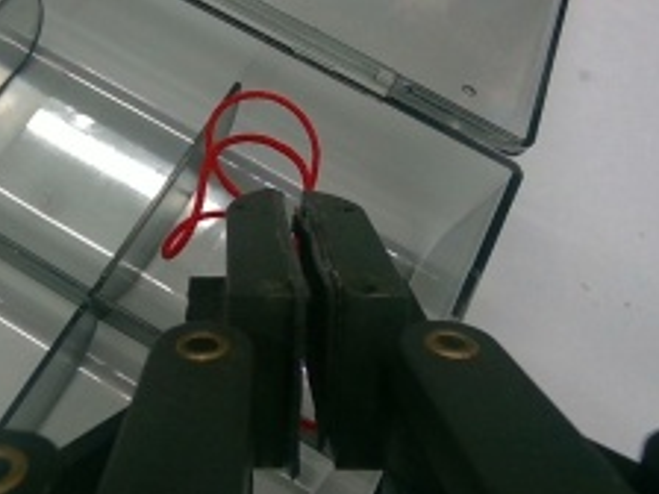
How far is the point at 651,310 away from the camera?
0.593 ft

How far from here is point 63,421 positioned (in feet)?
0.443

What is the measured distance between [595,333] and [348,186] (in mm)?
72

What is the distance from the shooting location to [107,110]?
16.2 cm

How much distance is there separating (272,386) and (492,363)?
26 mm

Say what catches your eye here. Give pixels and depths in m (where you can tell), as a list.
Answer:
- thin looped red wire [254,148]
- divider [157,222]: 0.151 m

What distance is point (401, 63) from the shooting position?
18.8cm

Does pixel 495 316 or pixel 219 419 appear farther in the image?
pixel 495 316

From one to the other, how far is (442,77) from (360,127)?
0.043m

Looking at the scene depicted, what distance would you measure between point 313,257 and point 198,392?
0.029 meters

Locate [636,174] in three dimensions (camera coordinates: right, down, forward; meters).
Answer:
(0.086, -0.021, 0.195)

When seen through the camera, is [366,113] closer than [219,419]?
No

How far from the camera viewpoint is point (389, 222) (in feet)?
0.553

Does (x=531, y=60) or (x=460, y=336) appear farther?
(x=531, y=60)

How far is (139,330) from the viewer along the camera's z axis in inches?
5.53

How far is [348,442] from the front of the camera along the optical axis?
0.081m

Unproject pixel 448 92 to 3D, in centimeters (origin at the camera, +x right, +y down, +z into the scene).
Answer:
(3.3, -4.4, 18.7)

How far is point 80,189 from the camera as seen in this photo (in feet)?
0.503
